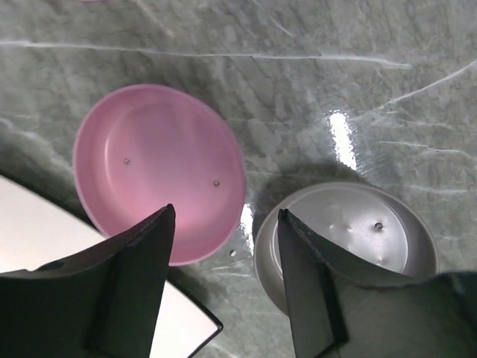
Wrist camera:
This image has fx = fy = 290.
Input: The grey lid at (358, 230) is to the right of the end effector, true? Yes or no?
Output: Yes
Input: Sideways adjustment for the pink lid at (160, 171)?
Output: Left: 4.7 centimetres
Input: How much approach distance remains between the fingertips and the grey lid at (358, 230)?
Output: 2.0 centimetres
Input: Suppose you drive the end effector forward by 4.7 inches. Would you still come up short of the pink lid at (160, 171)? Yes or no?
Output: No
